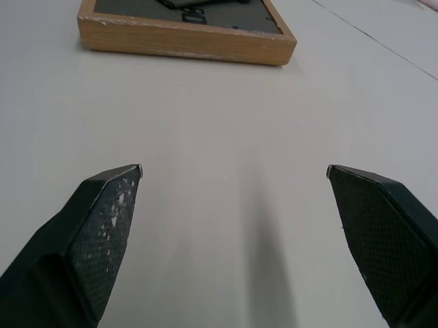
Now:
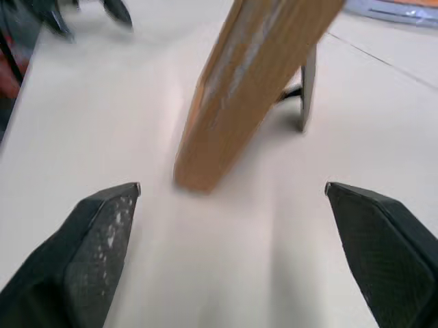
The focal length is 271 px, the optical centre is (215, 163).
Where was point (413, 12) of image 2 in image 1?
out of view
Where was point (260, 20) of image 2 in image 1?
out of view
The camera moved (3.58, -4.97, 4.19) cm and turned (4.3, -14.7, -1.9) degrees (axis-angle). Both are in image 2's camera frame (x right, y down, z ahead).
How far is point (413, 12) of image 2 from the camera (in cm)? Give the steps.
Same point in image 1: out of view, so can't triangulate
Depth ≈ 41.1 cm
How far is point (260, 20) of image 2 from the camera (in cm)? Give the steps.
Same point in image 1: out of view, so can't triangulate
Depth ≈ 9.9 cm
